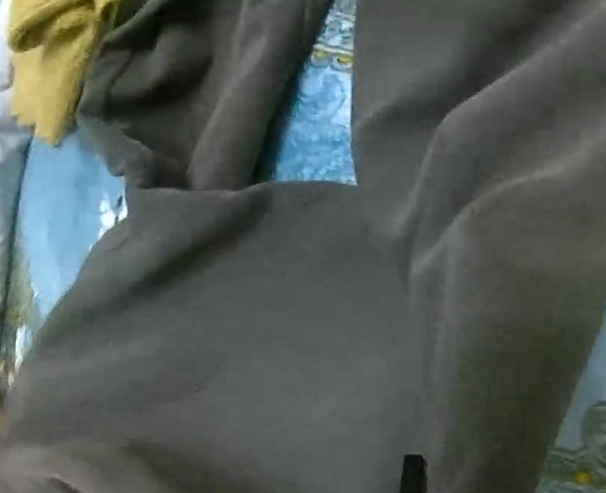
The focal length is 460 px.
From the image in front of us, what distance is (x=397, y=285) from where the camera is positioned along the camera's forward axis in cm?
18.2

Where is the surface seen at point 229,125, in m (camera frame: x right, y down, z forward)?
(-0.040, -0.062, 0.232)

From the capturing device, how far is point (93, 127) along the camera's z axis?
262 millimetres

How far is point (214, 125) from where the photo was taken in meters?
0.24

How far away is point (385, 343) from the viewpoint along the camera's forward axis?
0.585 ft

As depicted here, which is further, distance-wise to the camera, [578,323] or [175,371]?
[175,371]

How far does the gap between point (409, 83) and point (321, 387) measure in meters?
0.13

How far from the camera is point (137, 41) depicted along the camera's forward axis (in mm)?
258

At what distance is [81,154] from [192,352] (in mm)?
289

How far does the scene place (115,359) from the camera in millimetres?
224

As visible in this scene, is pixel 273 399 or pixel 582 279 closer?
pixel 582 279

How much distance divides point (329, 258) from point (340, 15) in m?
0.12

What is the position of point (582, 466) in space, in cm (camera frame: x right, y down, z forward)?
(11.2, 8.8, 14.7)

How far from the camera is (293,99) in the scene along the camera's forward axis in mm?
234

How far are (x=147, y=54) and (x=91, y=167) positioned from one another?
0.555 ft

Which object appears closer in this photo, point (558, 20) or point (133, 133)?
point (558, 20)

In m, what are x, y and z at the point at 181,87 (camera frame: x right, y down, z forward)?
(-0.077, -0.096, 0.260)

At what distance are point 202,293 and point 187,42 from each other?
149 millimetres

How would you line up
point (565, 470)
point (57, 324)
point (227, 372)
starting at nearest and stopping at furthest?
point (565, 470)
point (227, 372)
point (57, 324)

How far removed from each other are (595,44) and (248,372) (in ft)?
0.61

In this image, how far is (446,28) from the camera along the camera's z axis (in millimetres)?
152

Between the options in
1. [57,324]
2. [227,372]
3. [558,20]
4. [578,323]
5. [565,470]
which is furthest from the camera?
[57,324]

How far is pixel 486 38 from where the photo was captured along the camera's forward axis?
0.14 metres
